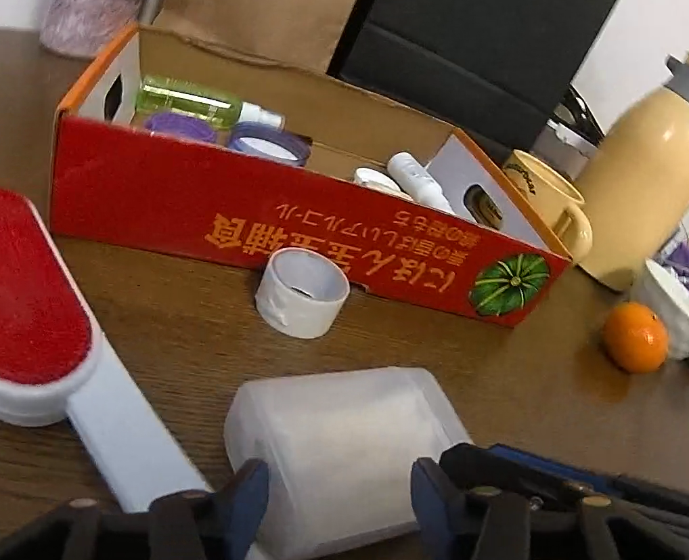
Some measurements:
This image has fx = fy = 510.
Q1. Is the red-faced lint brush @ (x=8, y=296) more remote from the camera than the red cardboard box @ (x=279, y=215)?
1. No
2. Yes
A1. 1.

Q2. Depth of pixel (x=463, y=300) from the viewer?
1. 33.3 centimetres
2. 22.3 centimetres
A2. 1.

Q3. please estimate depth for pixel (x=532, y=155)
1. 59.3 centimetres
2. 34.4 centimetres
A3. 1.

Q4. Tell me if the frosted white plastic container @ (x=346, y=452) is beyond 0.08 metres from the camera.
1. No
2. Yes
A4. 2.

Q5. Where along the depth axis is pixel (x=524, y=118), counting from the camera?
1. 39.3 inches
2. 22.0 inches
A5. 2.

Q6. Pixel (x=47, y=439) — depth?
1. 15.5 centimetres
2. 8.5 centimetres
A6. 1.

